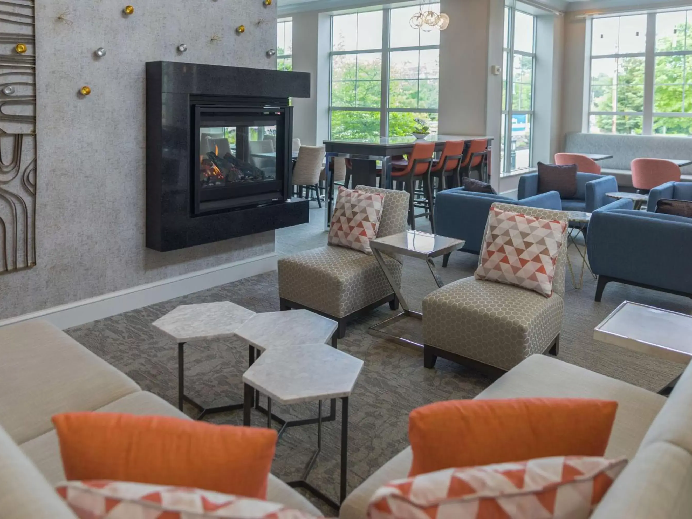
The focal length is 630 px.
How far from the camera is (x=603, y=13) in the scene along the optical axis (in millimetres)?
9515

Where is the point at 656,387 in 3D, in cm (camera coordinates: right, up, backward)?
(159, -66, -318)

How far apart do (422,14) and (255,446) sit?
23.6 ft

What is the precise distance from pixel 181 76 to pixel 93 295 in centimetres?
152

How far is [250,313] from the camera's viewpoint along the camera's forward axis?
2857 mm

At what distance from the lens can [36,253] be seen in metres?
3.74

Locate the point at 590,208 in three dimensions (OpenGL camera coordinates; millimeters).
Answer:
(2487, 518, -6337)

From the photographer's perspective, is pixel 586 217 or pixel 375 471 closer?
pixel 375 471

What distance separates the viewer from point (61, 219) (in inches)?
151

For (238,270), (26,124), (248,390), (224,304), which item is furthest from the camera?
(238,270)

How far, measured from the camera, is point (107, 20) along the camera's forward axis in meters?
3.85

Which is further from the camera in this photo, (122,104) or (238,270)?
(238,270)

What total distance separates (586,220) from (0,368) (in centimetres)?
406

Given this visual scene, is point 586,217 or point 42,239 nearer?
point 42,239

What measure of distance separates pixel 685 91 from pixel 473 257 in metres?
5.60

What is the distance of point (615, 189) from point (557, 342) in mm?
3833

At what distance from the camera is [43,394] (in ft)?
6.90

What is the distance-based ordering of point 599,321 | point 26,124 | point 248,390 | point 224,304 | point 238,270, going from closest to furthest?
point 248,390 → point 224,304 → point 26,124 → point 599,321 → point 238,270

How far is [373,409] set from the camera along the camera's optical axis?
297cm

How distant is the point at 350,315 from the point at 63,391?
6.70 feet

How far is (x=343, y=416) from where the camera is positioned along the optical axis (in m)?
2.11

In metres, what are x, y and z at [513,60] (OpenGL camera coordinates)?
(2.56, 3.04, -9.54)

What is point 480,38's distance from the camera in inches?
327
